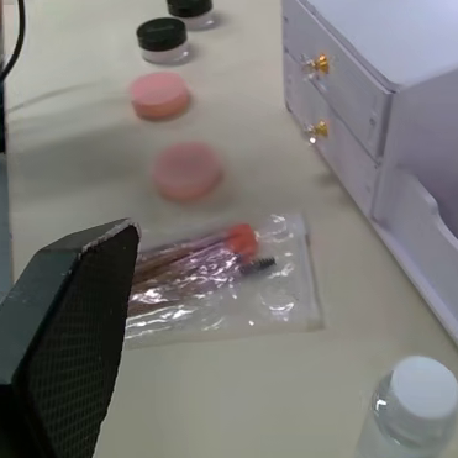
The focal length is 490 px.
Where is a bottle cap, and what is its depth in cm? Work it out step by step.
Pixel: (424, 396)
Edges: (421, 435), (427, 358)
Apparent size = sqrt((427 - 421)**2 + (435 - 358)**2) = 77 px
Real size ~ 2.9 cm
Distance from the camera = focal length * real size / apparent size = 490 * 2.9 / 77 = 18.5 cm
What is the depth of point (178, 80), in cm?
45.9
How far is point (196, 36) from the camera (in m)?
0.55
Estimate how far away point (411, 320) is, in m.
0.31
